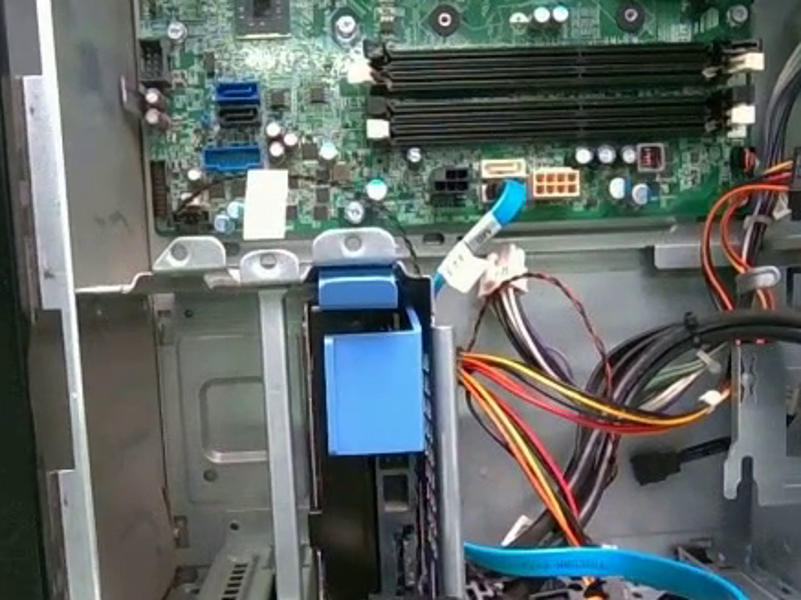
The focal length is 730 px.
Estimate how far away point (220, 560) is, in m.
0.302
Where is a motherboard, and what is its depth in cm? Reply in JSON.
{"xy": [402, 55], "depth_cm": 27.9}
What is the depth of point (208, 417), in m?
0.310
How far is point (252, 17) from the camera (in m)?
0.281
